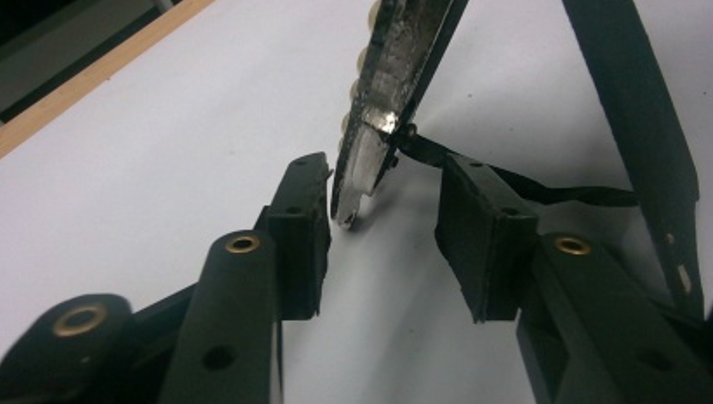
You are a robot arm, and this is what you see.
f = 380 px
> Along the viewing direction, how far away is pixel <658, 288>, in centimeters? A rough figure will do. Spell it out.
Eleven centimetres.
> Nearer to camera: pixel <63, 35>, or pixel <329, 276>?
Pixel <329, 276>.
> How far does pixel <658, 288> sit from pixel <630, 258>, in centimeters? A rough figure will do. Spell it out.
Two centimetres.
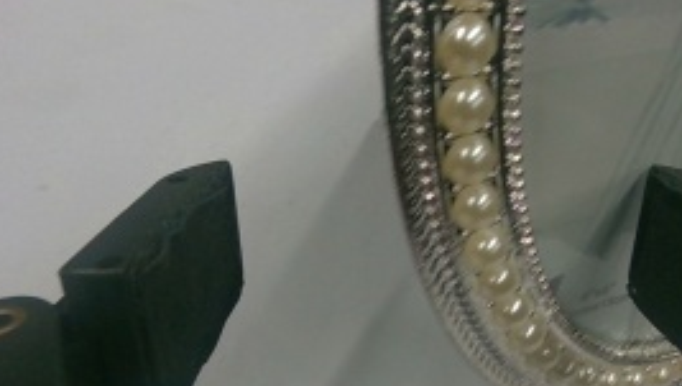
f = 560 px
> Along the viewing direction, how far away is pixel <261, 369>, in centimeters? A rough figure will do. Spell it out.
Fourteen centimetres.
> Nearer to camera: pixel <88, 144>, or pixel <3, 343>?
Pixel <3, 343>.
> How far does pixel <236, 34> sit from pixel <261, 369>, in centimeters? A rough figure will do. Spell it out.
Fourteen centimetres.
